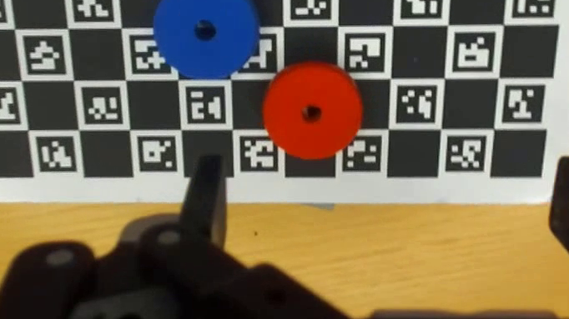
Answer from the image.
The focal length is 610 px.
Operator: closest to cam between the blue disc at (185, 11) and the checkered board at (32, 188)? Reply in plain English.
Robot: Closer: the blue disc
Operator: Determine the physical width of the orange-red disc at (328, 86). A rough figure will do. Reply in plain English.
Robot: My estimate is 0.04 metres.
